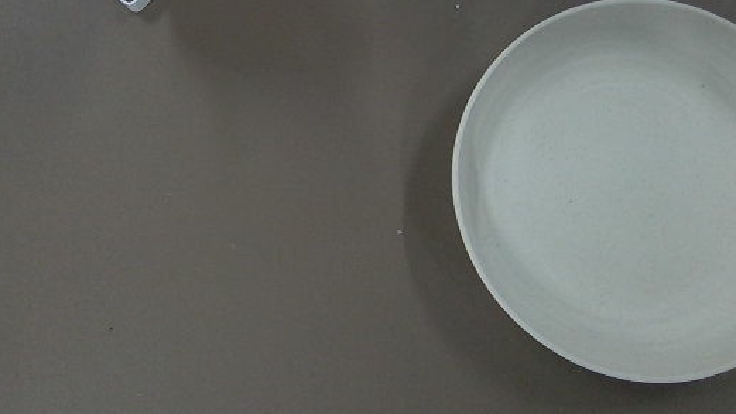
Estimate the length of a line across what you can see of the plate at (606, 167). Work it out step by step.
Physical size ≈ 19.4 cm
Edges: (605, 2), (605, 373)
Size in the image = 373 - 2 = 371 px
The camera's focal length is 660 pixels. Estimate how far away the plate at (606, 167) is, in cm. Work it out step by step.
Depth = focal length · physical size / size in the image = 660 · 19.4 / 371 = 34.5 cm
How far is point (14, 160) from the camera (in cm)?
37.9
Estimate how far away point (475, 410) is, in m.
0.351
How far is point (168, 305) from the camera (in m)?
0.365
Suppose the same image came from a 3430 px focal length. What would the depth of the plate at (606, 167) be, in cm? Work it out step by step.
Depth = focal length · physical size / size in the image = 3430 · 19.4 / 371 = 179.4 cm
